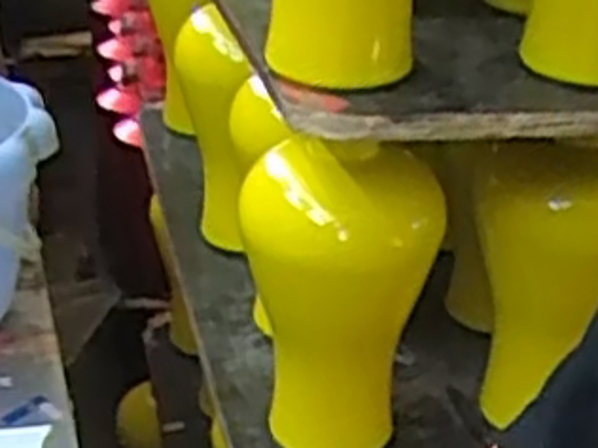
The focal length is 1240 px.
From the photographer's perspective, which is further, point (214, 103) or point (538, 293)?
point (214, 103)

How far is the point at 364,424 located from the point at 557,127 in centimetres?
21.5

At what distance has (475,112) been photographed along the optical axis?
0.524 meters

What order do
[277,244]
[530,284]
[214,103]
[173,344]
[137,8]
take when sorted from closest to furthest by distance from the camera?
1. [277,244]
2. [530,284]
3. [214,103]
4. [173,344]
5. [137,8]

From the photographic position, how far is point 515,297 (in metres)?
0.659

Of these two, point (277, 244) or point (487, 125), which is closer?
point (487, 125)

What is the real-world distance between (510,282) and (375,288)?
0.090 meters

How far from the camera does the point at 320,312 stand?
60.6 cm

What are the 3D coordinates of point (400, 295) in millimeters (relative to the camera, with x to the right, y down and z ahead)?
(51, 36, 623)

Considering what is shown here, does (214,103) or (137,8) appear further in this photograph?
(137,8)

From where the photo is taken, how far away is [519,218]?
638 mm

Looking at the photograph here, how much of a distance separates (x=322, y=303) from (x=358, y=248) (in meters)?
0.033

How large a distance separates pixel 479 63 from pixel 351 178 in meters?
0.081

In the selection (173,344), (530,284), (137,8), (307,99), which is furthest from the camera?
(137,8)

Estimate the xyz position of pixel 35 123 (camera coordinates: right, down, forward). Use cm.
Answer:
(-12.8, -4.9, 59.5)

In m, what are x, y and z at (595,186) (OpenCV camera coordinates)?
(0.147, -0.019, 0.618)

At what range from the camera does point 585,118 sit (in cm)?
53.3

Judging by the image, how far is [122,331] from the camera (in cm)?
127.9

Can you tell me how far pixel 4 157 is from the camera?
566mm

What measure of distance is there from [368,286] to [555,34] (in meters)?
0.148

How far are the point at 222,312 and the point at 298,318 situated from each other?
22.3cm

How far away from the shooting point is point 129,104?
4.692 feet

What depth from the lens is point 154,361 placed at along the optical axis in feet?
4.008
